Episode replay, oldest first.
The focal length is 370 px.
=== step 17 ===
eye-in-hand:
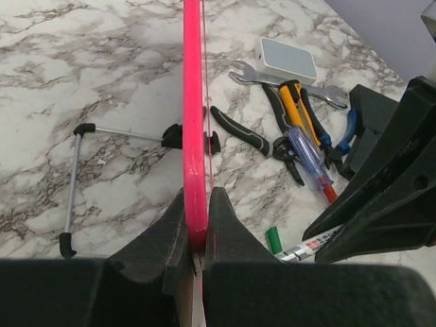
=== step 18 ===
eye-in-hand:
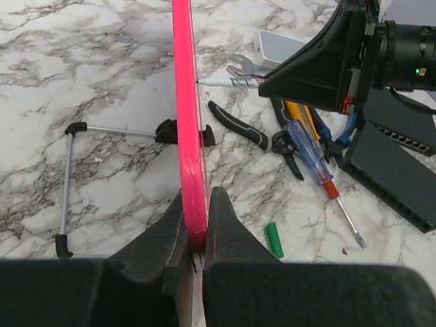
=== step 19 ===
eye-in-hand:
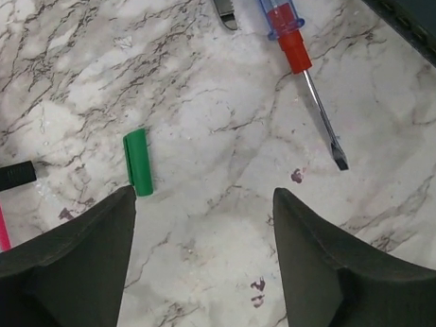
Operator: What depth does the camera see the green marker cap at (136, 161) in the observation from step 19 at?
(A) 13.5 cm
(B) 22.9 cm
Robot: (B)
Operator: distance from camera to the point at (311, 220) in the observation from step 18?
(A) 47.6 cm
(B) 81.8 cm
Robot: (A)
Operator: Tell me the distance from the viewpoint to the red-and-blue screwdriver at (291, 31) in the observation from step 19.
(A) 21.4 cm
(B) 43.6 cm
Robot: (A)
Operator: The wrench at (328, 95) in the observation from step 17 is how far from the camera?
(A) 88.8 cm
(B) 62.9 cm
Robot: (B)
